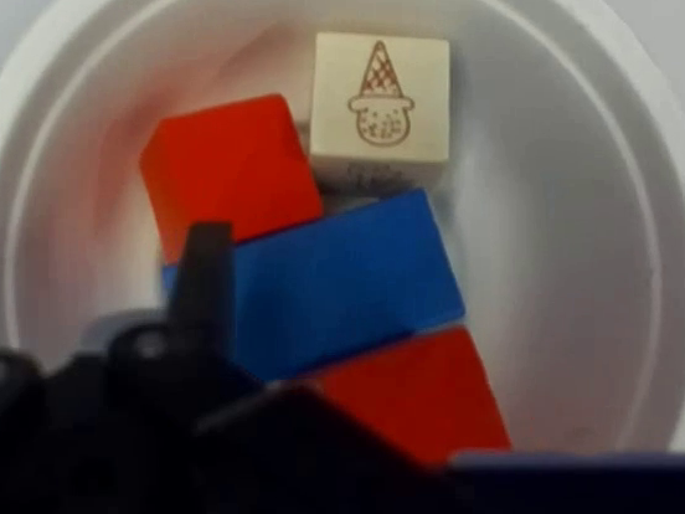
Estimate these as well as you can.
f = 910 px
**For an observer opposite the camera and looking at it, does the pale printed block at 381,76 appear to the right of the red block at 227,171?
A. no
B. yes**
A.

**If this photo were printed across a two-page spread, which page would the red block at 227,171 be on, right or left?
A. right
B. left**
B.

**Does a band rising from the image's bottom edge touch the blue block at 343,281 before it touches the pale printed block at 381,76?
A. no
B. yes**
B.

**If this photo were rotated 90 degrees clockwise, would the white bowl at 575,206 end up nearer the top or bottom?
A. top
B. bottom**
B.

